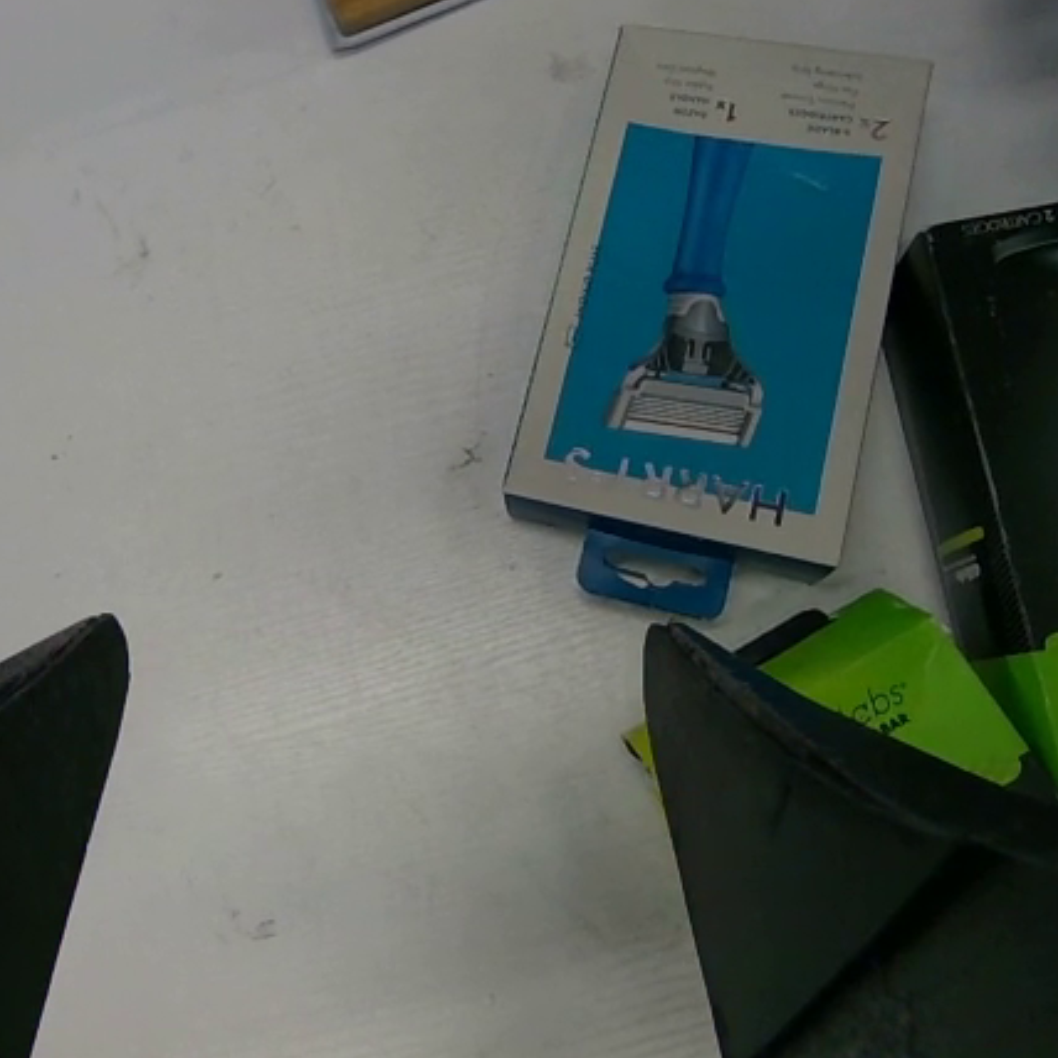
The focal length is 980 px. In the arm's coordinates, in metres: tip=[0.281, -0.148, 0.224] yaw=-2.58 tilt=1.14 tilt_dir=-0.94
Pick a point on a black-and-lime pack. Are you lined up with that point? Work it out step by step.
Black-and-lime pack: at (1054, 327)
Going straight down, the gripper lands at: (494, 715)
Offset right in the picture ≈ 0.178 m
Offset up in the picture ≈ 0.114 m
Picture right, in the arm's axes = (cos(yaw), sin(yaw)) = (cos(-2.58), sin(-2.58)) = (-0.846, -0.533)
Picture up, in the arm's axes = (-sin(yaw), cos(yaw)) = (0.533, -0.846)
Move = offset right * picture right + offset up * picture up = 0.178 * (-0.846, -0.533) + 0.114 * (0.533, -0.846) = (-0.090, -0.191) m
Goal = tip + move = (0.281, -0.148) + (-0.090, -0.191) = (0.191, -0.339) m
Distance to move = sqrt((-0.090)^2 + (-0.191)^2) = 0.211 m
Lined up (within 0.02 m)? 0.211 >= 0.02, so no
